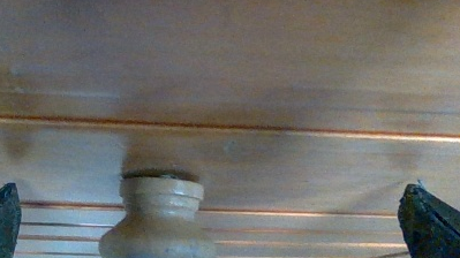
What does the arm have to do, in the gripper's frame, to bring its fingertips to the round knob in millimetres? No need to be exact. Answer: Left 10mm, down 0mm, back 10mm.
